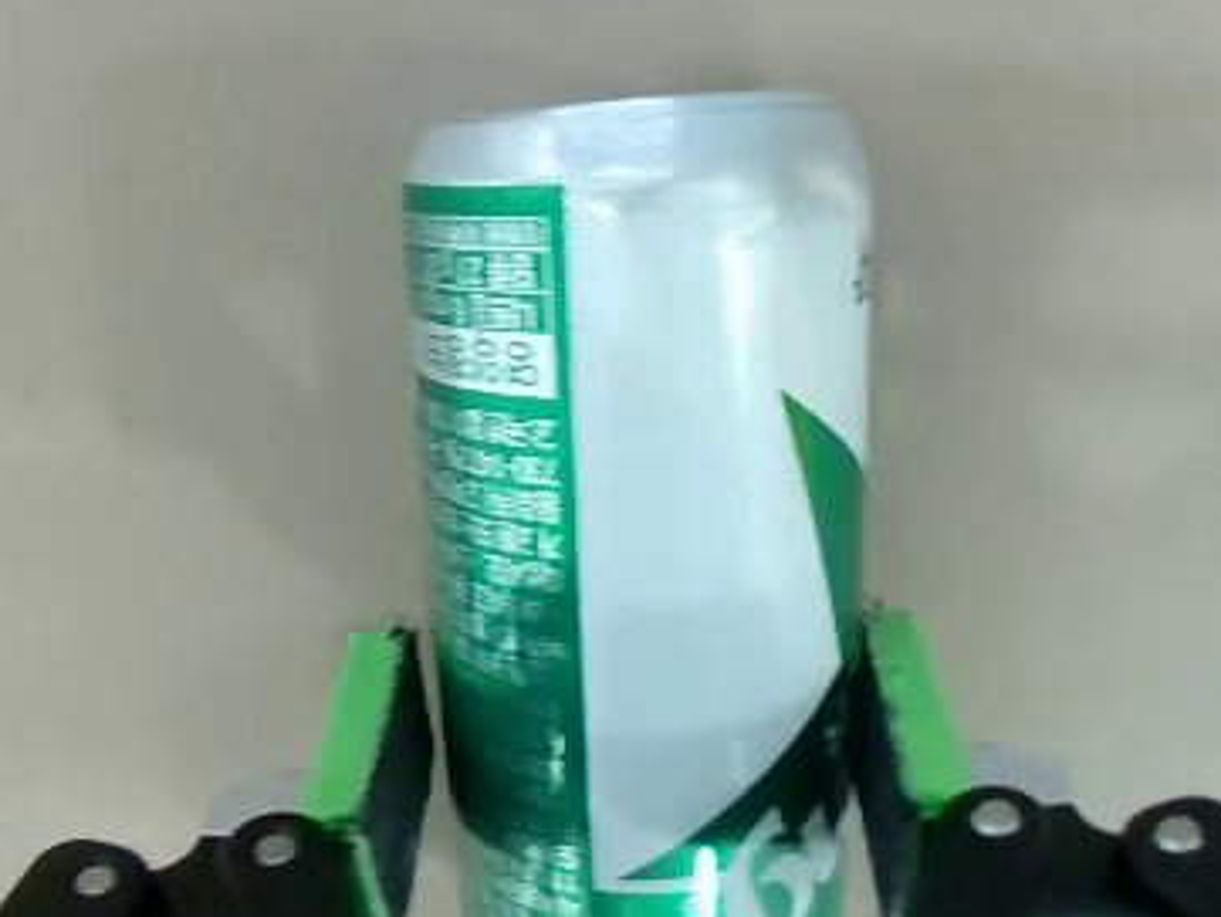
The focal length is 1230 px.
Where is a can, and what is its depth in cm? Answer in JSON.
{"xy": [640, 272], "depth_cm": 11.3}
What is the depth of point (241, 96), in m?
0.170
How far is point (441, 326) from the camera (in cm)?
12.2
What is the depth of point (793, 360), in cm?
11.7
